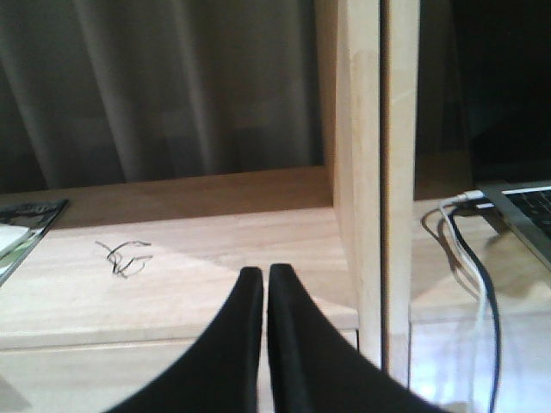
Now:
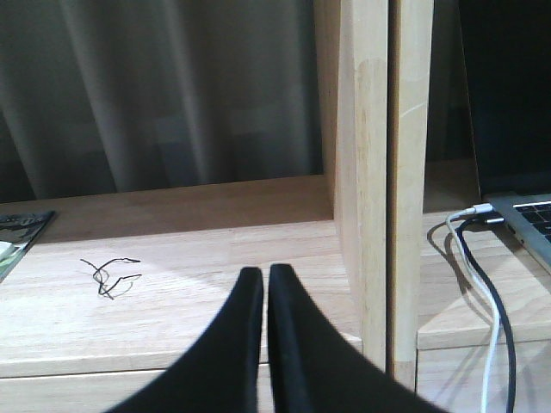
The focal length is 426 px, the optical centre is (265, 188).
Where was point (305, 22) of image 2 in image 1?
[306, 20]
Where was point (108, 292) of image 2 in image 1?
[122, 272]
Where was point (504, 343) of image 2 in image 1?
[490, 317]
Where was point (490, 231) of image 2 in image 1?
[480, 216]
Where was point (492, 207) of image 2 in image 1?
[482, 194]
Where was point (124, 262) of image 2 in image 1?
[136, 245]
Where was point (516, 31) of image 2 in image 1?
[506, 27]
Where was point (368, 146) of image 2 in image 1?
[362, 130]
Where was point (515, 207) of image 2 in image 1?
[504, 194]
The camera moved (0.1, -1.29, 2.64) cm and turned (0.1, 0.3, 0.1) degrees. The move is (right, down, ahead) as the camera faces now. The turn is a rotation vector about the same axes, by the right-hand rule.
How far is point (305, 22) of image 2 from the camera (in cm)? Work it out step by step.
In image 1: (306, 20)
Lens distortion: small
With the camera's turn undone = (306, 20) rotated by (-0.1, -0.3, -0.1) degrees = (303, 21)
Shift in x = 303 - 305 = -2 px, too small to triangulate
Depth by eye ≈ 56.7 cm
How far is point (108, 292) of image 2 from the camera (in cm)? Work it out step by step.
In image 1: (122, 272)
Lens distortion: small
With the camera's turn undone = (122, 272) rotated by (-0.1, -0.3, -0.1) degrees = (120, 273)
Shift in y = 273 - 292 = -19 px
Pixels from centre = 273 - 188 = 85 px
Depth = (focal length * move down - pixels from centre * move ahead) / shift = (426 * (-1.29) - 85 * 2.64) / (-19) = (-549.54 - 224.4) / (-19) = -773.94 / (-19) = 40.7 cm
